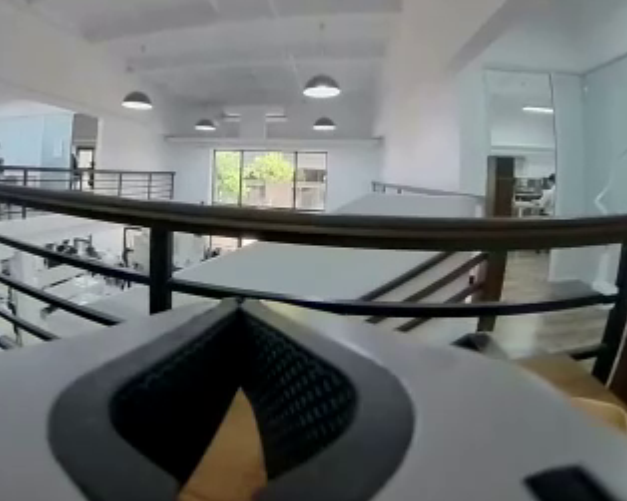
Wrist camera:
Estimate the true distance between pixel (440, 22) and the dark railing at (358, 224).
~2.80 metres
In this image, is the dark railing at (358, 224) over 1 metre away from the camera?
No
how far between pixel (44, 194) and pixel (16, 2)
~4.73 metres
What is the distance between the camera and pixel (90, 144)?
~4.30 metres
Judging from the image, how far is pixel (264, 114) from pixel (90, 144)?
~3.47 metres
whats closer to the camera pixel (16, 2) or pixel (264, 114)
Pixel (16, 2)
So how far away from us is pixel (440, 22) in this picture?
~2.30 metres
